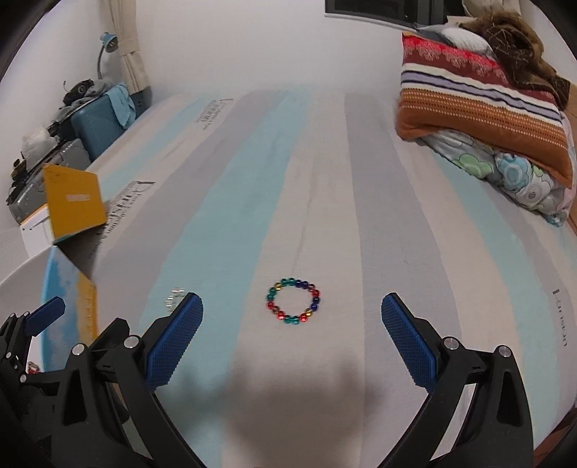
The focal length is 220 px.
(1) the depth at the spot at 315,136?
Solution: Estimated at 603 mm.
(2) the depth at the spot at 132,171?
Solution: Estimated at 523 mm.
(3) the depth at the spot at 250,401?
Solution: Estimated at 186 mm.
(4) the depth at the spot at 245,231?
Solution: Estimated at 357 mm.
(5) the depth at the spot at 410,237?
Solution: Estimated at 350 mm.
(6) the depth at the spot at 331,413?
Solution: Estimated at 179 mm.
